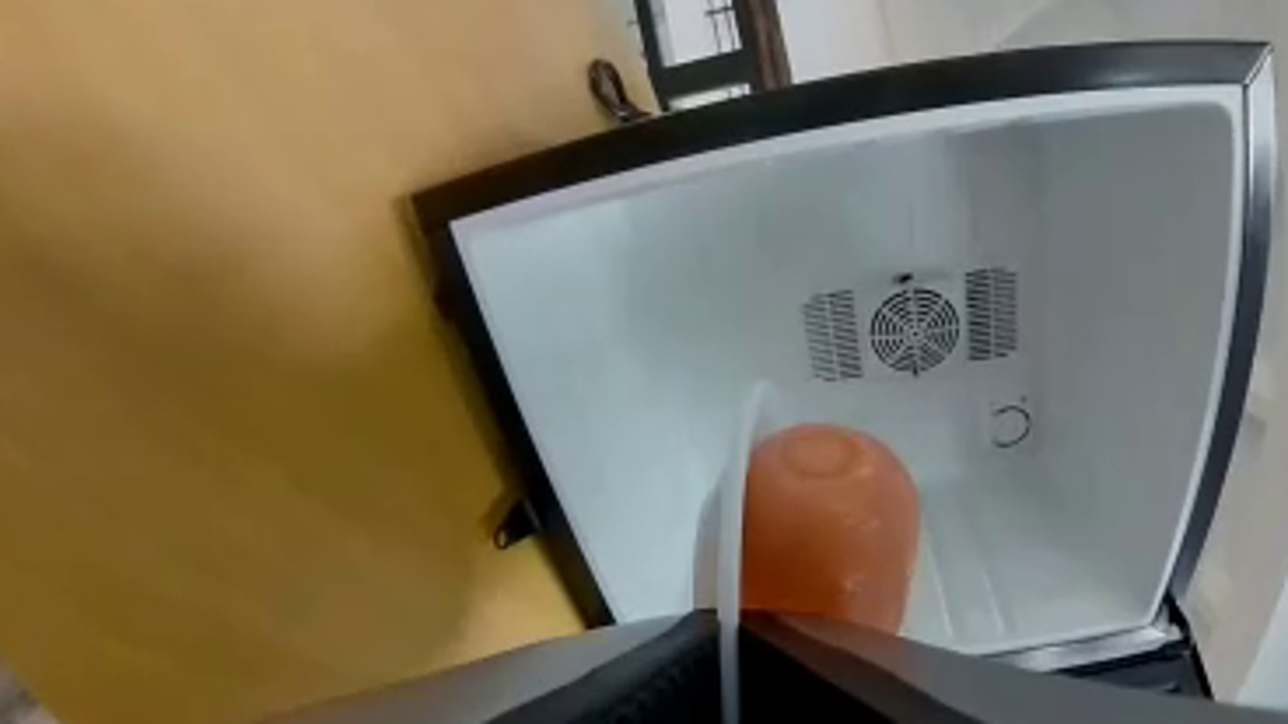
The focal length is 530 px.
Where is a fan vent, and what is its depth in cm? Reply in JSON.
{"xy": [911, 330], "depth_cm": 46.5}
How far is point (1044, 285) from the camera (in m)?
0.430
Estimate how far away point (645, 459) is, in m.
0.443
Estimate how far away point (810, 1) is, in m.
3.678
